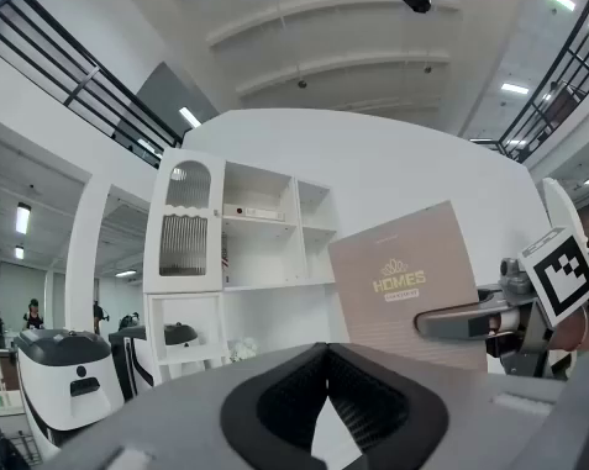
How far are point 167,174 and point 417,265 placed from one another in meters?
0.959

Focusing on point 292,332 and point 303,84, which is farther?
point 303,84

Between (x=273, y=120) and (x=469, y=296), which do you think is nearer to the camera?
(x=469, y=296)

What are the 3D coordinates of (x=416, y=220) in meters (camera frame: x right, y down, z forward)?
(0.146, -0.021, 0.197)

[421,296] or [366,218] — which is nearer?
[421,296]

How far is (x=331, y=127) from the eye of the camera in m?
1.752

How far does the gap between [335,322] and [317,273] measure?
35.9 cm

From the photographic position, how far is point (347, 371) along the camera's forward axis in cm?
7.5

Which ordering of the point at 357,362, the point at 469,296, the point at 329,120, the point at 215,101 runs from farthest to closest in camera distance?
the point at 215,101 → the point at 329,120 → the point at 469,296 → the point at 357,362

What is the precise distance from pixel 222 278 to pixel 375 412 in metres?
0.780

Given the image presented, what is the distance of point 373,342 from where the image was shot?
0.696ft

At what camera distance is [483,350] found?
0.117 meters

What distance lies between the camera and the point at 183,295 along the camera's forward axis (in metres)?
0.653

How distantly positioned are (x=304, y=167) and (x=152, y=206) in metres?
1.182

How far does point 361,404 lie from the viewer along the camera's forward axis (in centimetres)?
6.3

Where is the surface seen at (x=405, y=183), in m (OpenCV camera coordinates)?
(0.835, -0.418, 1.261)

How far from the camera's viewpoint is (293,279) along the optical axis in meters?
1.019

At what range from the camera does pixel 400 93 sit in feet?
9.978

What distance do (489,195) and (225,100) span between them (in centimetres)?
470.7

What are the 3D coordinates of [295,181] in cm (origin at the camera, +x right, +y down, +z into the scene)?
(0.4, -32.3, 112.5)

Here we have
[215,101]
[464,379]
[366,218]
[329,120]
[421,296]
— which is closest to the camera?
[464,379]

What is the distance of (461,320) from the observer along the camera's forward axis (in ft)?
0.422

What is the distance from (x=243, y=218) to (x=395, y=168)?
48.49 inches
